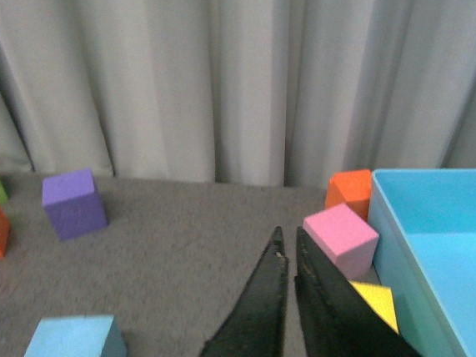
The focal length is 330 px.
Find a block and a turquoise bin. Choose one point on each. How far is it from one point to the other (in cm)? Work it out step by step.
Block: at (346, 238), depth ~ 34.8 cm
Turquoise bin: at (475, 250), depth ~ 41.6 cm
Offset in the image plane ~ 18.6 cm
Depth offset = 41.6 - 34.8 = 6.8 cm
Total distance = sqrt(offset in the image plane**2 + depth offset**2) = sqrt(18.6**2 + 6.8**2) = 19.8 cm
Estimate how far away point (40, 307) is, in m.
0.353
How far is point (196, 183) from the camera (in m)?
0.546
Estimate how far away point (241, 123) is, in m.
0.501
